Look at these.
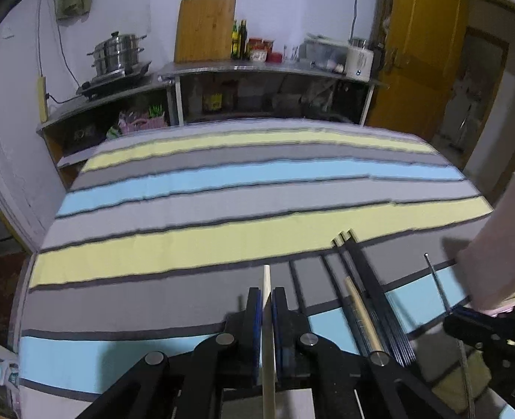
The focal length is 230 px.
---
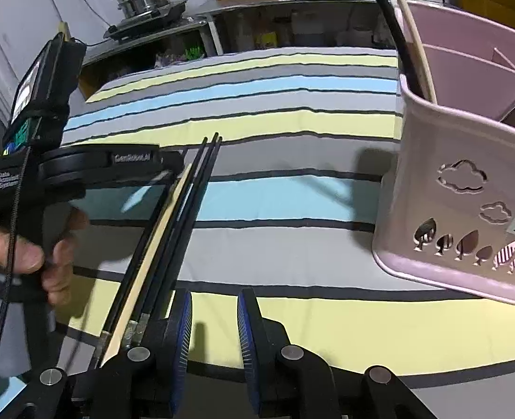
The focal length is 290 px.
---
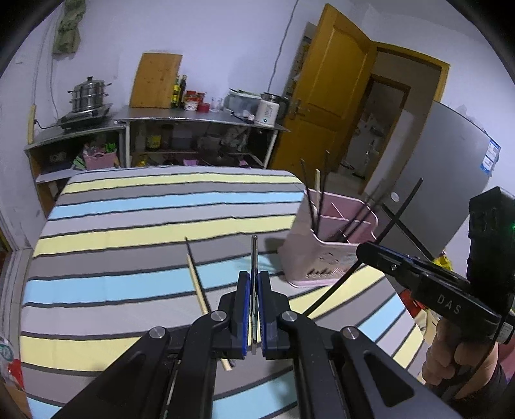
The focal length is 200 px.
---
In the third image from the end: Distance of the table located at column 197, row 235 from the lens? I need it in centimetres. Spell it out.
Twenty-one centimetres

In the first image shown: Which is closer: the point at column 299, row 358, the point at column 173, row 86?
The point at column 299, row 358

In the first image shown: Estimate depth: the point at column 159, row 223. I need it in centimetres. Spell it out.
Twenty-two centimetres

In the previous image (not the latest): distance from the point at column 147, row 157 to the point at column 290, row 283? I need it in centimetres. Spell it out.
Twelve centimetres

